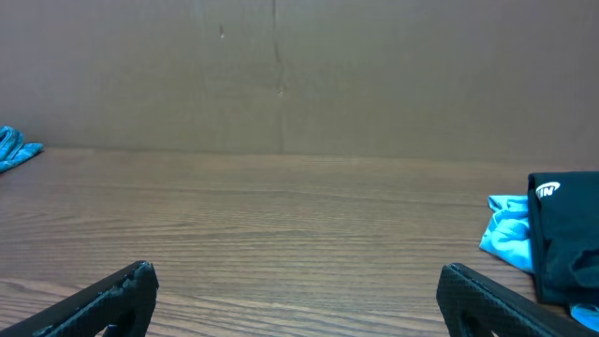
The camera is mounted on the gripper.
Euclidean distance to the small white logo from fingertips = 0.382 metres.
